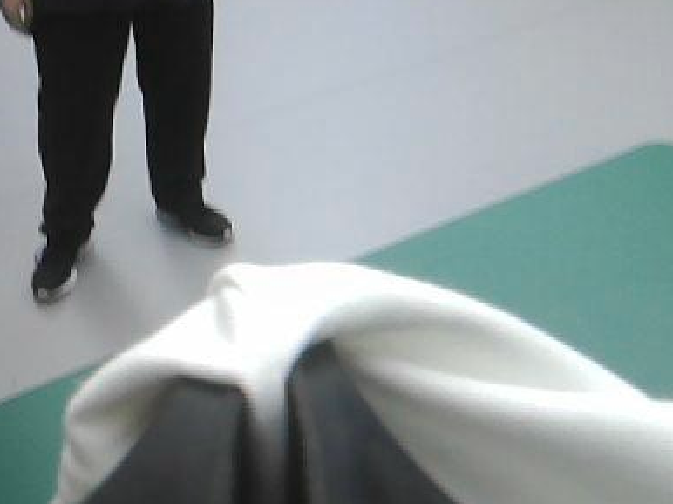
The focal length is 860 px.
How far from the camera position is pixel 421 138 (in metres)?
2.521

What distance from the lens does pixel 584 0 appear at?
10.526 ft

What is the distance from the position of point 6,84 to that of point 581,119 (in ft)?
6.461

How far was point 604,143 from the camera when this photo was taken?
8.043ft

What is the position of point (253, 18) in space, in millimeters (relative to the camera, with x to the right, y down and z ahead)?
(-321, -914, 3289)

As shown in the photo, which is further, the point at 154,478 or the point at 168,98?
the point at 168,98

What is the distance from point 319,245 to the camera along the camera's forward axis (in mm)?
2161

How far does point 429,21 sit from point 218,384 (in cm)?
319.5

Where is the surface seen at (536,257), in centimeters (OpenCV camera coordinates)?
(20.6, 0.4, 92.3)

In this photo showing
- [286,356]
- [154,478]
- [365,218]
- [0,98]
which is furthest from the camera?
[0,98]

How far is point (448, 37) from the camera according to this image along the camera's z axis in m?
3.038

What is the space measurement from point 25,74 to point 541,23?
188.1 cm

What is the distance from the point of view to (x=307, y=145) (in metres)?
2.529

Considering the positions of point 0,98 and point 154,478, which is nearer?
point 154,478

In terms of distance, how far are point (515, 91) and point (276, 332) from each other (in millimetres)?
2713

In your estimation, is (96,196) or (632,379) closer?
(632,379)

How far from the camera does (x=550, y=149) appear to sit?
244.8 centimetres

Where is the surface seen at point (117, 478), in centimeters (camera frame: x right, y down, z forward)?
(-2.0, 2.1, 8.0)

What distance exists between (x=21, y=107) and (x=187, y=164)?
1074 mm

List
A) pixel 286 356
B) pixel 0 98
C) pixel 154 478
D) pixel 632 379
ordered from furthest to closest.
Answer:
pixel 0 98, pixel 632 379, pixel 286 356, pixel 154 478

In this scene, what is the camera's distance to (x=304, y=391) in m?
0.098

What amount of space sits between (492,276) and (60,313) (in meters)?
1.388

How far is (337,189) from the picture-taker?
2.345m
